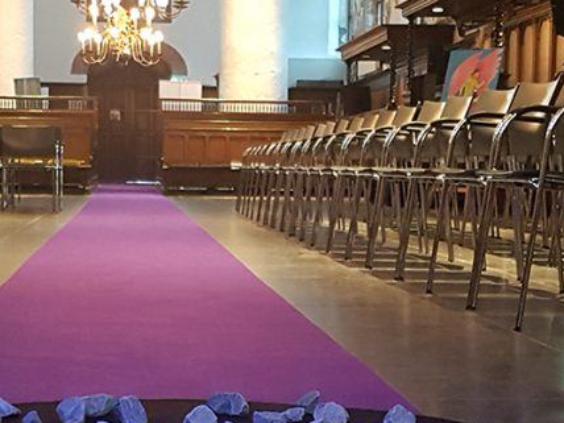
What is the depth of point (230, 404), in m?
2.350
